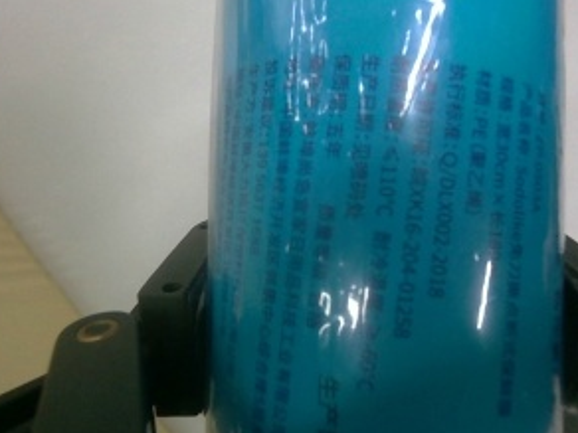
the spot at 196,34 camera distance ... 258 millimetres
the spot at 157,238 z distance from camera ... 254 millimetres
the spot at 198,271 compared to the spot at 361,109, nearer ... the spot at 361,109
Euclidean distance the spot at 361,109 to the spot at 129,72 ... 234 millimetres
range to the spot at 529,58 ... 58 millimetres
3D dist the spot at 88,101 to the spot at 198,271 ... 213 millimetres
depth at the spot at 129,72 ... 255 millimetres
